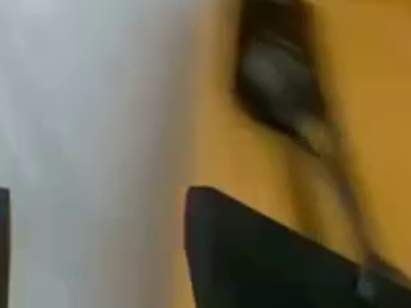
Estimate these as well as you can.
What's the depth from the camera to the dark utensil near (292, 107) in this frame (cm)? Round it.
Around 29 centimeters

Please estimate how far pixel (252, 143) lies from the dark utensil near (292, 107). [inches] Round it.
Around 1 inch

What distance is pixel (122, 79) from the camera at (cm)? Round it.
Around 27 centimeters

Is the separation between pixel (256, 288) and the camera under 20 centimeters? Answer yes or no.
Yes

